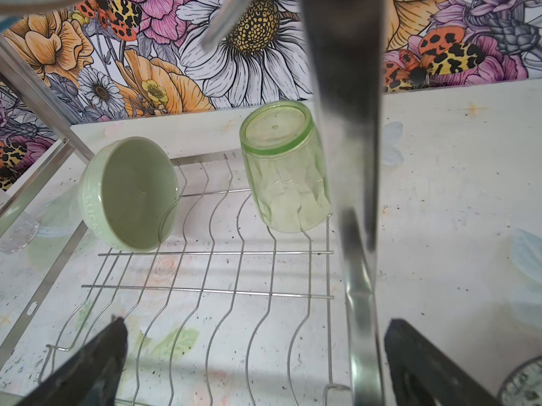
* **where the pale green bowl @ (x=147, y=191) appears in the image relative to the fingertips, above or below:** Above
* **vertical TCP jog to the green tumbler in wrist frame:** Up: 1.1 centimetres
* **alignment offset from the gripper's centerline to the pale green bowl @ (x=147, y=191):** Left: 13.0 centimetres and down: 6.6 centimetres
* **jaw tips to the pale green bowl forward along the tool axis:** 22.3 centimetres
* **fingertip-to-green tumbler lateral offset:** Right: 2.3 centimetres
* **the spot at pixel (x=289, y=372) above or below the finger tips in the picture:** Below
